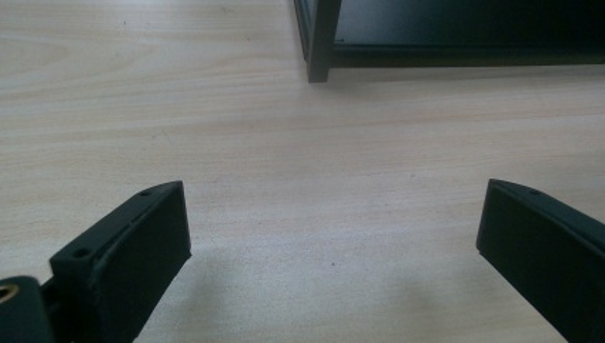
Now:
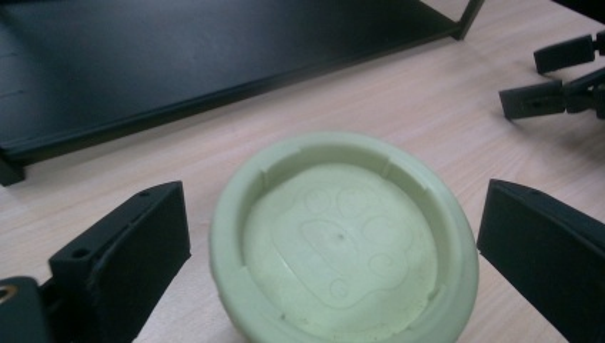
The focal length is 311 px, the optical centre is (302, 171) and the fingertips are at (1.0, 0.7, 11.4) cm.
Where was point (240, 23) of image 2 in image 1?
out of view
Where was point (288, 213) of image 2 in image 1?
out of view
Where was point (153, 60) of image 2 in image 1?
out of view
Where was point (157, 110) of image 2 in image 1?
[471, 48]
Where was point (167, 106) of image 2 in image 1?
[482, 46]
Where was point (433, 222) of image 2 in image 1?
out of view
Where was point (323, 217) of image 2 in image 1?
out of view
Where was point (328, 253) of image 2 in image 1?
out of view
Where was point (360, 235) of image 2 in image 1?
out of view
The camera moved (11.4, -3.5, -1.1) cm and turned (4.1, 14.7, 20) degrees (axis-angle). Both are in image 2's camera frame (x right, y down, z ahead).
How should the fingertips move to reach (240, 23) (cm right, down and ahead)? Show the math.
Match in image 1: out of view, so can't triangulate
Depth by eye ≈ 28.1 cm
Right of the camera ≈ -5.7 cm
Down from the camera ≈ -13.5 cm
From the fingertips = (right, down, depth) - fingertips = (-5.7, -13.5, 28.1) - (1.0, 0.7, 11.4) = (-6.7, -14.2, 16.7) cm
If I closed now, would that point be between the fingertips? no
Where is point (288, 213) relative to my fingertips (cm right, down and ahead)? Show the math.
Match in image 1: out of view, so can't triangulate
Depth by eye ≈ 10.4 cm
Right of the camera = (x - centre x) · depth / focal length = (288 - 302) · 10.4 / 311 = -0.5 cm
Down from the camera = (y - centre y) · depth / focal length = (213 - 171) · 10.4 / 311 = 1.4 cm
From the fingertips = (right, down, depth) - fingertips = (-0.5, 1.4, 10.4) - (1.0, 0.7, 11.4) = (-1.5, 0.7, -1.0) cm
If I closed now, would that point be between the fingertips? yes
